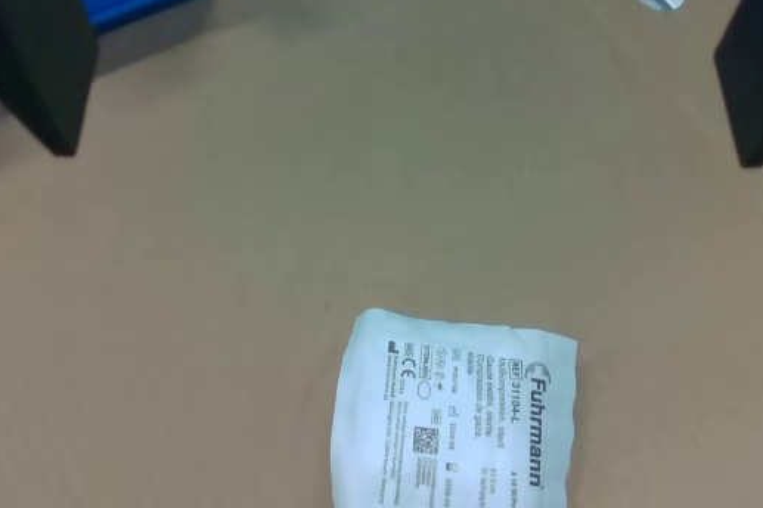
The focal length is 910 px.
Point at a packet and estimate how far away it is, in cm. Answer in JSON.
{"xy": [458, 414], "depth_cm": 31.0}
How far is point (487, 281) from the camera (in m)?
0.368
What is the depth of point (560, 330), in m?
0.359
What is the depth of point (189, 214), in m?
0.378
